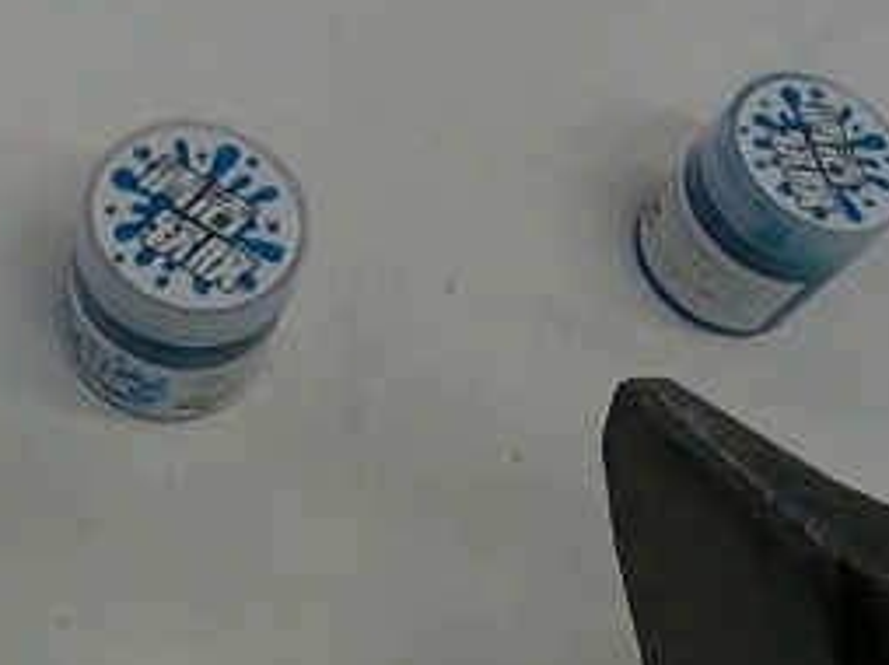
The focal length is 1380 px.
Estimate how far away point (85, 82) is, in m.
0.481
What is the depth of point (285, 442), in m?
0.427
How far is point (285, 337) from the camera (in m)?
0.446
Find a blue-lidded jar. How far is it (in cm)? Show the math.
Location: (785, 187)
Edges: (668, 304), (866, 106)
Span in the image = √((866 − 668)² + (304 − 106)²) = 280 px
True span ≈ 9.1 cm
Distance from the camera = focal length × true span ÷ span in the image = 1380 × 9.1 ÷ 280 = 44.9 cm
